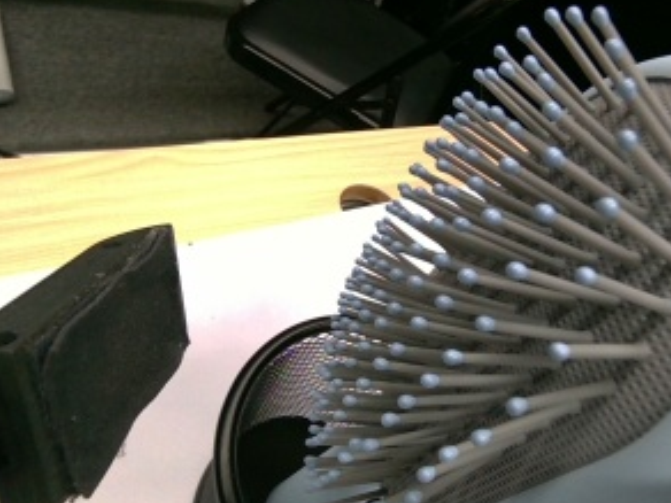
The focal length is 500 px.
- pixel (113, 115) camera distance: 123.3 cm
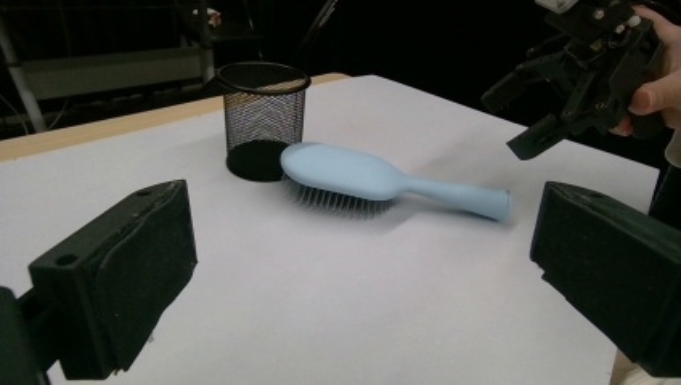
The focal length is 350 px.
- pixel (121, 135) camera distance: 41.0 cm
